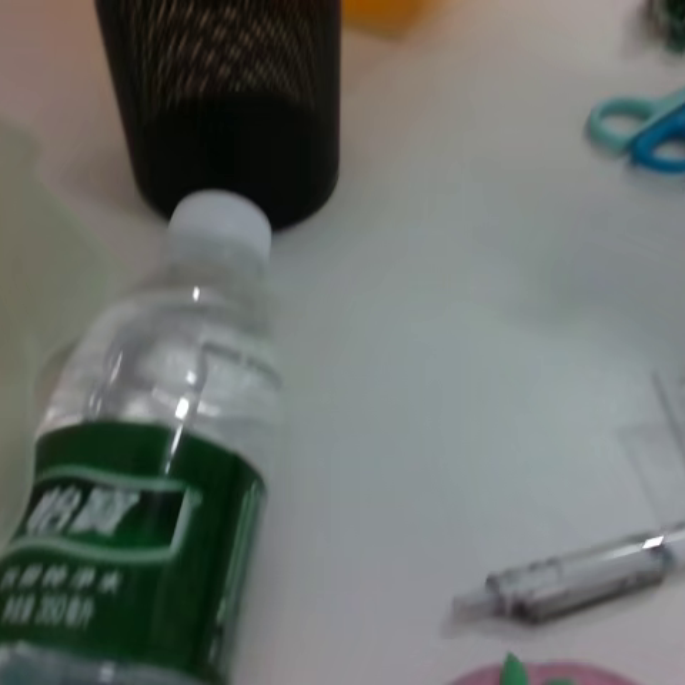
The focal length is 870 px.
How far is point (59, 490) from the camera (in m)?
0.194
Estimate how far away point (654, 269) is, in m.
0.328
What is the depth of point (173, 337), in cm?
22.3
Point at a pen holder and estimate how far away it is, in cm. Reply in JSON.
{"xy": [226, 84], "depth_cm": 27.1}
